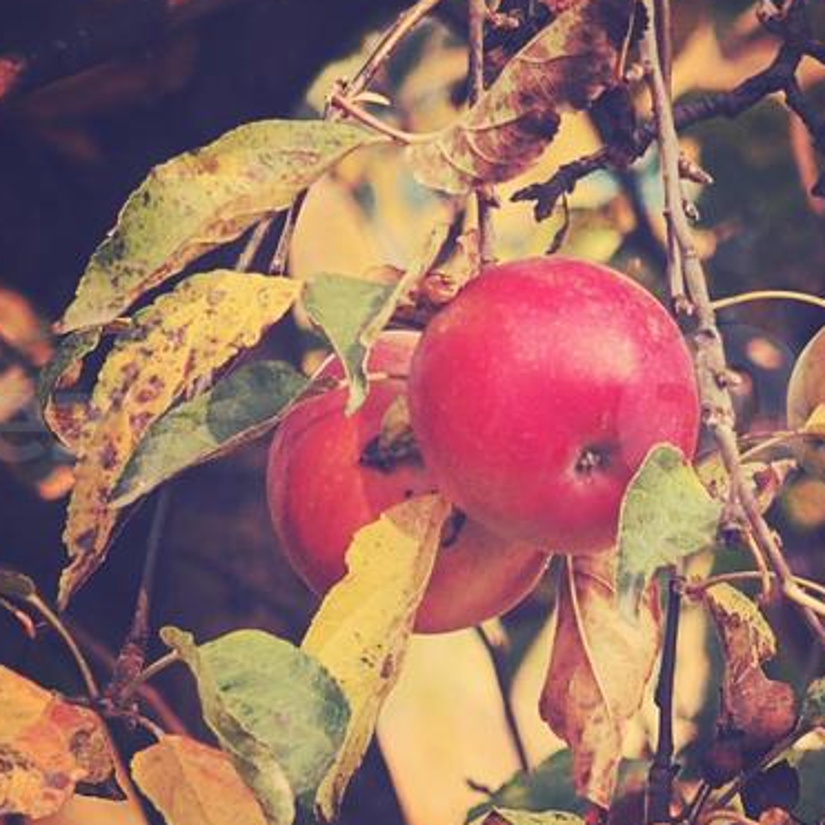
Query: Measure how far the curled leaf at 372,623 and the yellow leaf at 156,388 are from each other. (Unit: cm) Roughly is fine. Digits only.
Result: 7
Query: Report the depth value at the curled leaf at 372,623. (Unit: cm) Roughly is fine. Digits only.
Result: 50
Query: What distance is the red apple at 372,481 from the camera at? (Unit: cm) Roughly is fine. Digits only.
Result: 52
